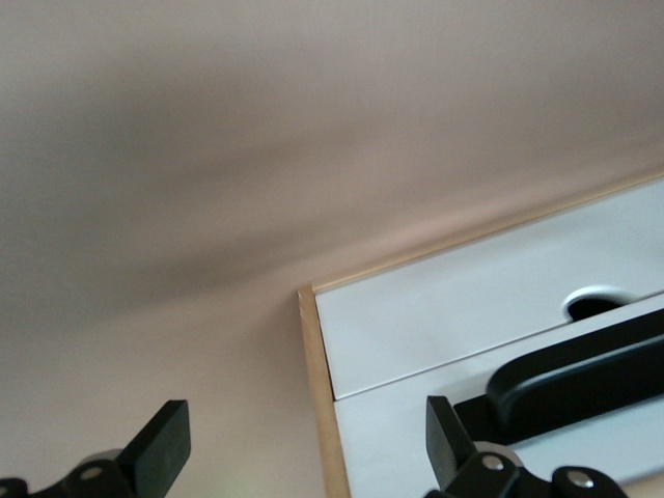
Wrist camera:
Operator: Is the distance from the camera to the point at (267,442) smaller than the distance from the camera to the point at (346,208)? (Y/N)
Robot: N
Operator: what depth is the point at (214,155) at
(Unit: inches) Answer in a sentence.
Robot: The point at (214,155) sits 10.1 inches from the camera.
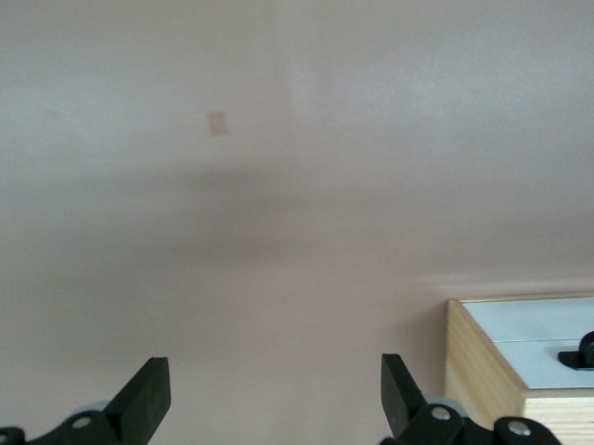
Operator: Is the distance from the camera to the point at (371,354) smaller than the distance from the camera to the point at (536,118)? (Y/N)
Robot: N
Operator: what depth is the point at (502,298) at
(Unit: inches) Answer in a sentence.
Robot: The point at (502,298) sits 20.4 inches from the camera.
